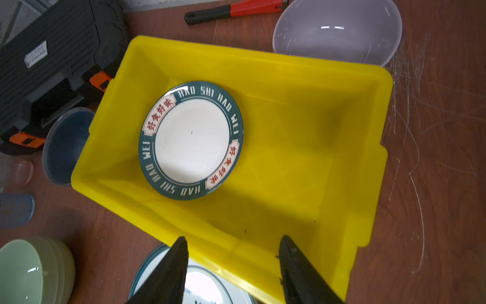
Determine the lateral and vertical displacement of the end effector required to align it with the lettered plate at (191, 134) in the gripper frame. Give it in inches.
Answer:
left 2.9, down 1.4
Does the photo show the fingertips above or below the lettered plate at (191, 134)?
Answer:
below
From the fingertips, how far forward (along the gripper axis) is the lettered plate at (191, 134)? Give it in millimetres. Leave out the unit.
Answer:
234
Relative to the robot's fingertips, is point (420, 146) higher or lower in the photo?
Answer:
higher
